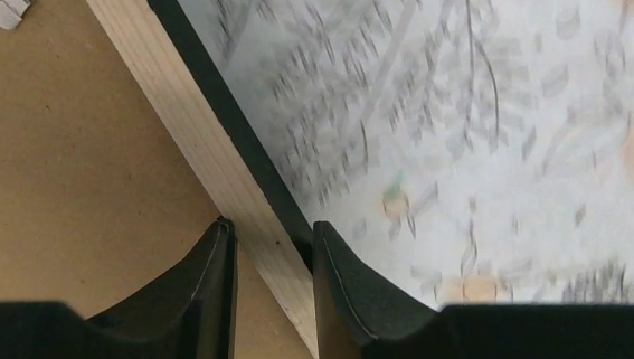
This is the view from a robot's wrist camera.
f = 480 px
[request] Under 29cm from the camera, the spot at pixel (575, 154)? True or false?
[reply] true
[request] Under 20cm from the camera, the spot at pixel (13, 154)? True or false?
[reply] true
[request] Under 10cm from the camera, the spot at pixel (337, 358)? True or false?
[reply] true
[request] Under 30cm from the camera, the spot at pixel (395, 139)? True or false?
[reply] true
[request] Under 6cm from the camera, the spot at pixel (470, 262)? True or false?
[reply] false
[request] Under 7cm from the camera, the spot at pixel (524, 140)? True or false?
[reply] false
